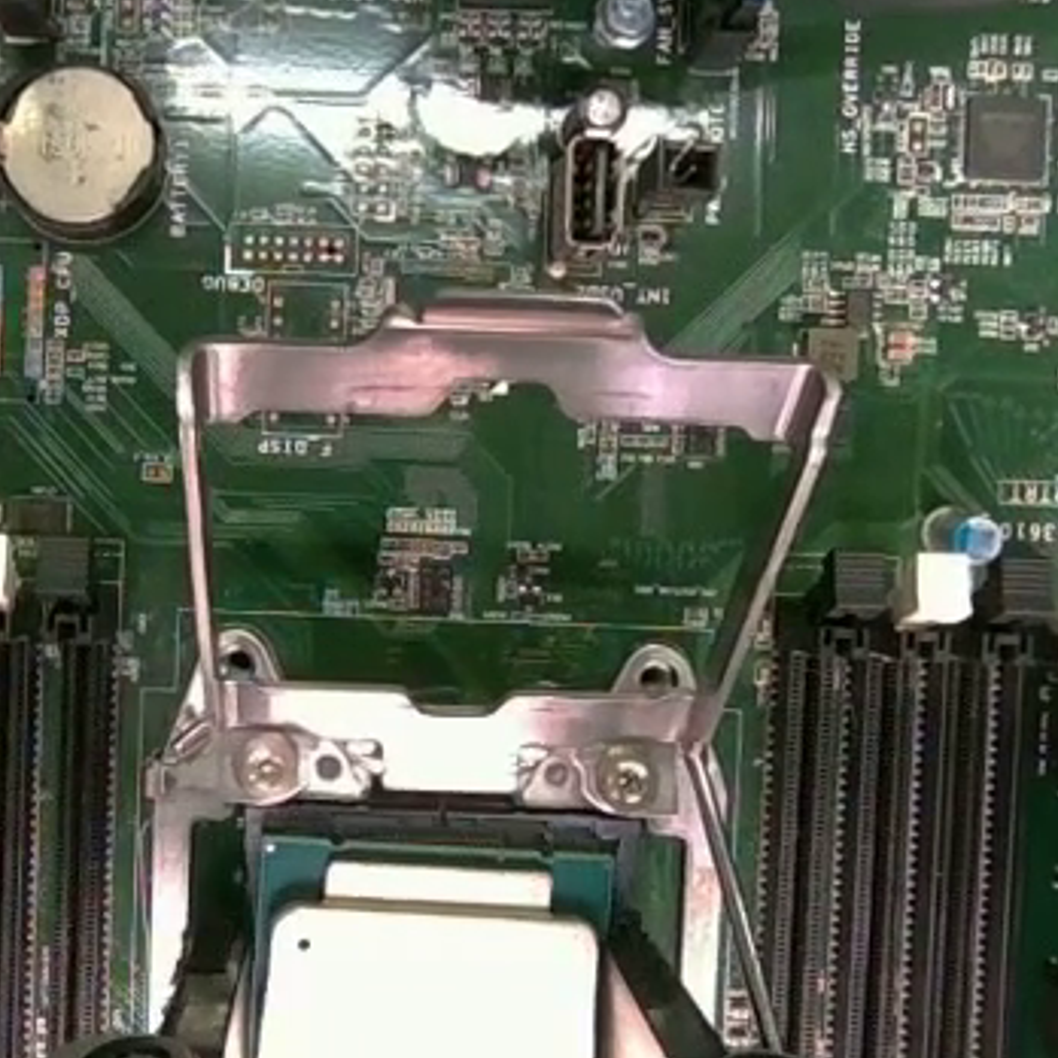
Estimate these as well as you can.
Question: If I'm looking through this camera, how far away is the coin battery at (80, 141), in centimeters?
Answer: Around 15.3 centimeters

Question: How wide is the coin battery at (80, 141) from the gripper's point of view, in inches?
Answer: Around 0.9 inches

